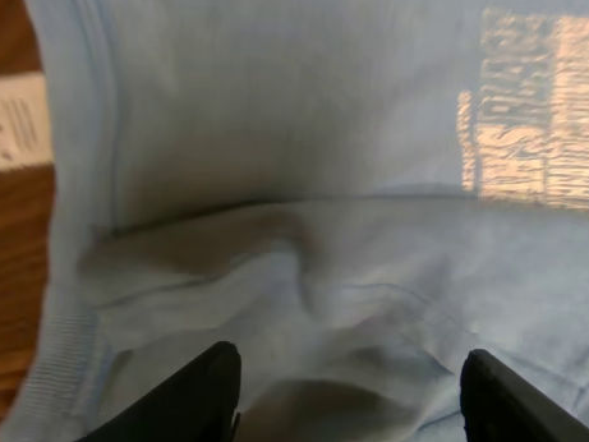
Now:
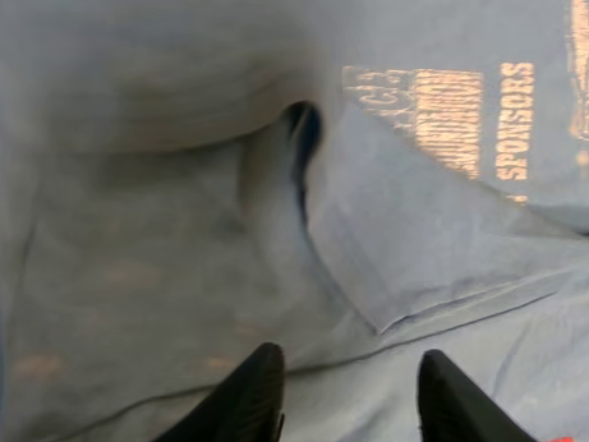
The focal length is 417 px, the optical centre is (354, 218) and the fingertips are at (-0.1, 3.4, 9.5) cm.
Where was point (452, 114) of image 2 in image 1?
out of view
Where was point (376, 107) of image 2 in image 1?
[514, 54]
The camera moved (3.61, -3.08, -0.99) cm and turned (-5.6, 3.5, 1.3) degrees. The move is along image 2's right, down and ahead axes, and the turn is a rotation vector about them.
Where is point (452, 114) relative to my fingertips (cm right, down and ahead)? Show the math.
Same point in image 1: out of view, so can't triangulate
Estimated depth ≈ 14.9 cm
Right of the camera = (x − centre x) × depth ÷ focal length = (452 − 354) × 14.9 ÷ 417 = 3.5 cm
Down from the camera = (y − centre y) × depth ÷ focal length = (114 − 218) × 14.9 ÷ 417 = -3.7 cm
Offset = (right, down, depth) − fingertips = (3.5, -3.7, 14.9) − (-0.1, 3.4, 9.5) = (3.6, -7.1, 5.4) cm
Would closing now pinch that exact spot? no
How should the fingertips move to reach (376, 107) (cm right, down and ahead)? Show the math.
Same point in image 1: (514, 54)
Lens distortion: small
Corrected for the turn = (514, 54) rotated by (5.6, -3.5, -1.3) degrees = (488, 6)
Disparity in x = 488 − 376 = 112 px
Pixels from centre = 488 − 354 = 134 px
Depth = (focal length × move right − pixels from centre × move ahead) ÷ disparity = (417 × 3.61 − 134 × (-0.99)) ÷ 112 = (1505.37 − (-132.66)) ÷ 112 = 1638.03 ÷ 112 = 14.6 cm
Right of the camera = (x − centre x) × depth ÷ focal length = (376 − 354) × 14.6 ÷ 417 = 0.8 cm
Down from the camera = (y − centre y) × depth ÷ focal length = (107 − 218) × 14.6 ÷ 417 = -3.9 cm
Offset = (right, down, depth) − fingertips = (0.8, -3.9, 14.6) − (-0.1, 3.4, 9.5) = (0.9, -7.3, 5.1) cm
Would closing now pinch that exact spot? no
